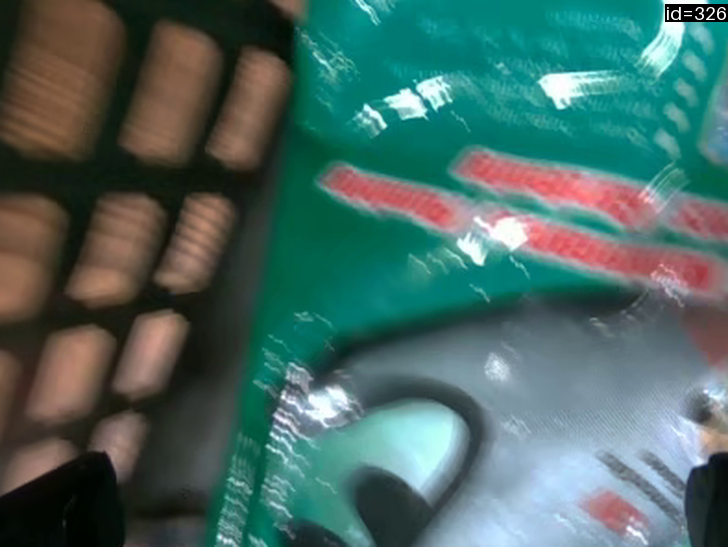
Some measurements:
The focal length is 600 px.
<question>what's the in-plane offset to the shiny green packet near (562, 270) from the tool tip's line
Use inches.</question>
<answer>Slide 1.1 in right and 1.0 in up.</answer>
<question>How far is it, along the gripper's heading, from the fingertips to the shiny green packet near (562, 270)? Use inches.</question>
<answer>1.0 in more.</answer>
